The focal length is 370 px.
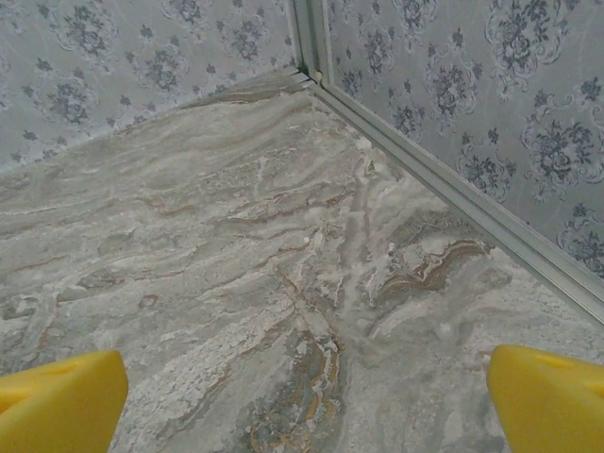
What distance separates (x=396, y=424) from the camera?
0.19 metres

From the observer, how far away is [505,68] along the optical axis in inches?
10.95

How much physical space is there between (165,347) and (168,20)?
380 mm

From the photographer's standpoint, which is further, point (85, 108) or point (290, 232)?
point (85, 108)

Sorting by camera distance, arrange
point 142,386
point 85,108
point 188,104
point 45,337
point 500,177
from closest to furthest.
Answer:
point 142,386, point 45,337, point 500,177, point 85,108, point 188,104

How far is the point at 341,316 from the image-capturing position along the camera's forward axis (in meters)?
0.24

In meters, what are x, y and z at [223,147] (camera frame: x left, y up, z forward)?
(0.083, 0.083, 0.384)

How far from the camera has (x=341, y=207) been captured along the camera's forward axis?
0.30m

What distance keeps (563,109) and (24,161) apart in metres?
0.56

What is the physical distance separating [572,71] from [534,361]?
238 mm

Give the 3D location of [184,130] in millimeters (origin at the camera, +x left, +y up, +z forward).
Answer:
(135, 110, 418)

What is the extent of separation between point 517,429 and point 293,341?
0.522 ft

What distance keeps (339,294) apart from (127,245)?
0.18 m

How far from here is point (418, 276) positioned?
0.815ft

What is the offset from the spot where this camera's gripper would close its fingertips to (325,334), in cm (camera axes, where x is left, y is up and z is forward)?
(-1.3, -3.2, 13.7)

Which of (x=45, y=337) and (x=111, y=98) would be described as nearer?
(x=45, y=337)

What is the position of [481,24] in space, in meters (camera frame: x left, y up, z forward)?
(-0.137, 0.156, 0.280)

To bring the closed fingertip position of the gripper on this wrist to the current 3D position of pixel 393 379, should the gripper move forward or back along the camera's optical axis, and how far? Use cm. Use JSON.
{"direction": "forward", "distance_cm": 11.3}

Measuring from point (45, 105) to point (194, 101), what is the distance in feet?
0.56

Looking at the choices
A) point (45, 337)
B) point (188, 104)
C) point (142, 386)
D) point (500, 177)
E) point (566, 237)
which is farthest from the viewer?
point (188, 104)

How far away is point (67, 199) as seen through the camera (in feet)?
1.19

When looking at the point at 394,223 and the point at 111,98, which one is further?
the point at 111,98

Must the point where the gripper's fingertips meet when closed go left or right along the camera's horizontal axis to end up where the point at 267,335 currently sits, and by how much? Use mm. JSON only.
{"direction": "left", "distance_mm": 24}

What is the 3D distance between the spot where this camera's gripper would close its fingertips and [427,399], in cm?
13.5

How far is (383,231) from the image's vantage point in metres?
0.28

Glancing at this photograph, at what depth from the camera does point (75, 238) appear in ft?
1.06

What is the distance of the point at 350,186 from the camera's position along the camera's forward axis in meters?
0.32
